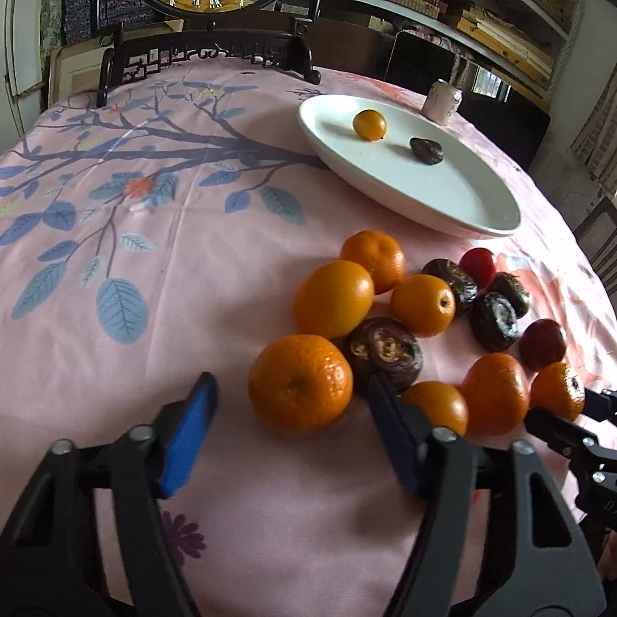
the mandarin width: 0.04 m
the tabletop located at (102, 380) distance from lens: 0.11 m
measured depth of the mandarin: 0.10 m
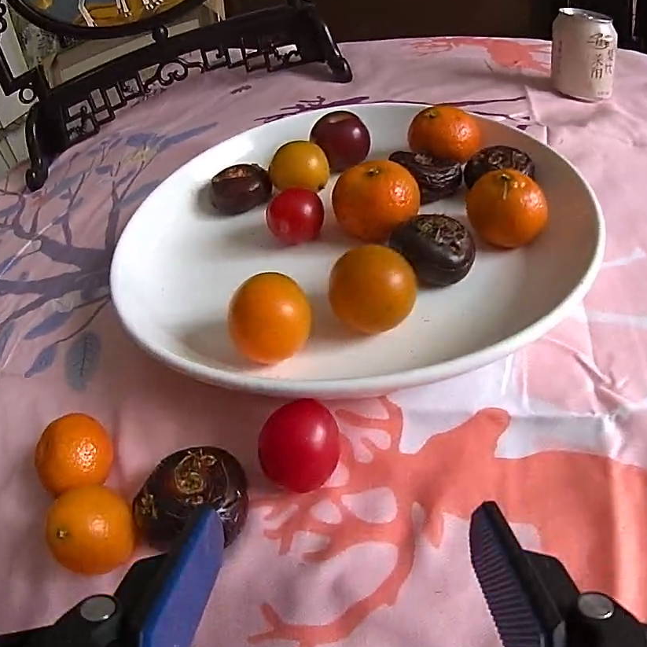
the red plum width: 0.03 m
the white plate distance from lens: 0.22 m
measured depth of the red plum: 0.16 m
